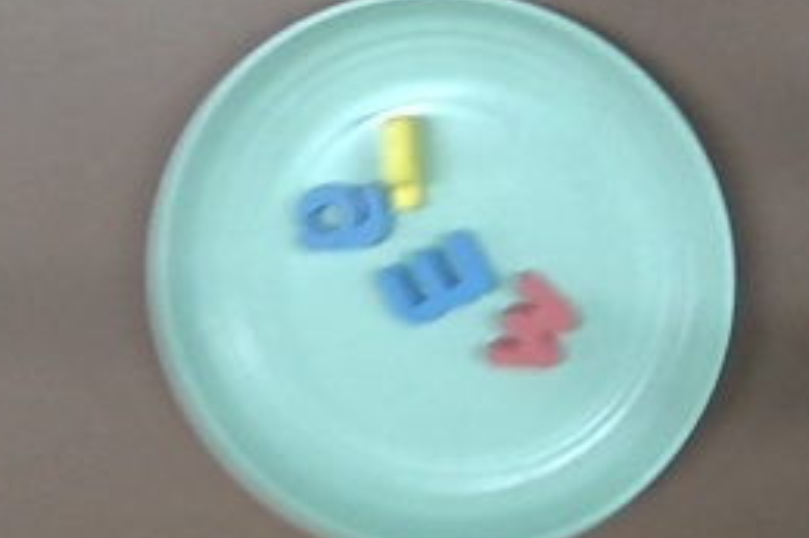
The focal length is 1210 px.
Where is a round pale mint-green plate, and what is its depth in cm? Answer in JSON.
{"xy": [378, 427], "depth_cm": 44.4}
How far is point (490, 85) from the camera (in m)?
0.417
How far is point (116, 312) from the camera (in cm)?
45.9
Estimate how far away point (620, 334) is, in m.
0.423
